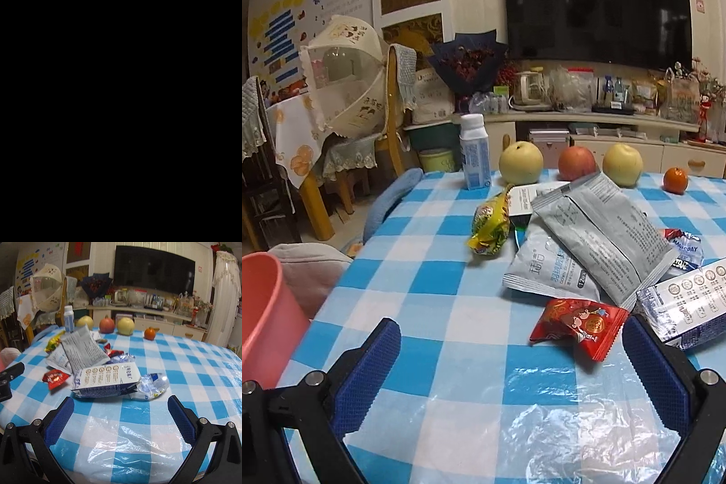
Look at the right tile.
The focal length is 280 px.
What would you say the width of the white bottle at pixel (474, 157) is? 4.9 cm
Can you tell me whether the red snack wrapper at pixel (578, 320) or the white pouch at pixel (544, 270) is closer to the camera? The red snack wrapper
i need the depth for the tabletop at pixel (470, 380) 19.5 cm
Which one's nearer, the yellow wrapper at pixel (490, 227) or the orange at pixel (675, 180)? The yellow wrapper
